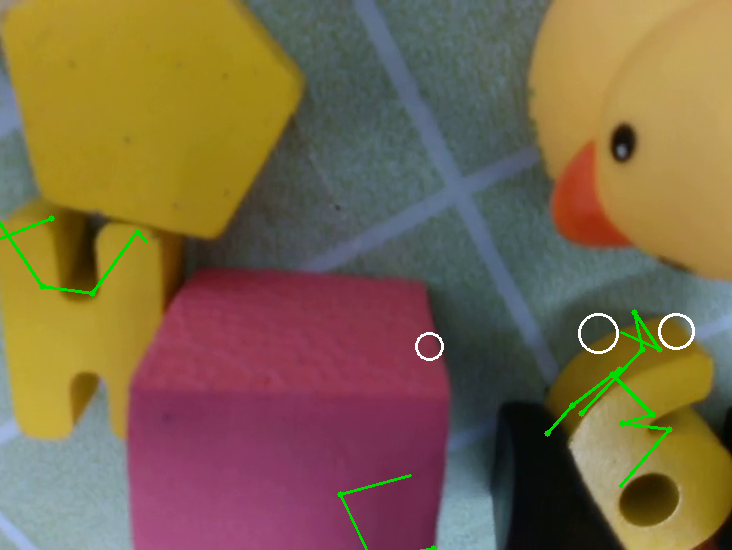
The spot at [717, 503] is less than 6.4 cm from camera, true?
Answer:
no
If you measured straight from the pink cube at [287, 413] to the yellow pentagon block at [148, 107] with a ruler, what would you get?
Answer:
3.9 cm
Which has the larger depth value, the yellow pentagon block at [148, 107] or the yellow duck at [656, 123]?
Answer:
the yellow pentagon block
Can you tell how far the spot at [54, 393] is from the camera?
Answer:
9.6 cm
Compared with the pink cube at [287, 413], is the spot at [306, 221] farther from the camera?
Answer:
yes
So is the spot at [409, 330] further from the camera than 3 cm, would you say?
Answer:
yes
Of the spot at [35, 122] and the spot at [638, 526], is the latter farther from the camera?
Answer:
yes
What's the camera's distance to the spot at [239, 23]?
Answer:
7.9 cm
